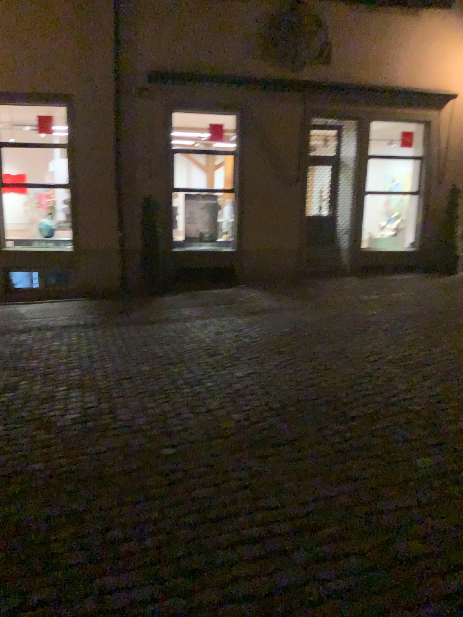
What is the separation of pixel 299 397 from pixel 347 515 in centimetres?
189

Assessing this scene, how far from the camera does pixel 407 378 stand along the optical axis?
494 centimetres

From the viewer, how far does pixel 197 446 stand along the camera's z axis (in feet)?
11.8

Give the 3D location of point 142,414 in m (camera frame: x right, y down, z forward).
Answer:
(-0.73, 0.94, 4.25)

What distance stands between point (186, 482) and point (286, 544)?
2.76 ft

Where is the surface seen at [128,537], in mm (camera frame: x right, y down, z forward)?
(-519, 1190, 2580)

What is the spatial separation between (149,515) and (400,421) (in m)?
2.09

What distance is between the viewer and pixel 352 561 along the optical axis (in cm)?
233

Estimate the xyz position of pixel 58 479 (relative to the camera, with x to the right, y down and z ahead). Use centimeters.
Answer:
(-109, 113, 324)

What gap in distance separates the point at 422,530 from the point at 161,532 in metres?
1.30

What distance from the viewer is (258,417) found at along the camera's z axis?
4.12 meters

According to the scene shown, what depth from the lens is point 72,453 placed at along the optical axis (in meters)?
3.59

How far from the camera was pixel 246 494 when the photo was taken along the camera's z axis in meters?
2.93

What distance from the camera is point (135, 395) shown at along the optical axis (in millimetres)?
4715

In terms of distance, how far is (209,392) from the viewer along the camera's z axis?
4.73 m

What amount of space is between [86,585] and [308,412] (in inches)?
93.2

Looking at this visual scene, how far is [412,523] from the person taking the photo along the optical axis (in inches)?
102
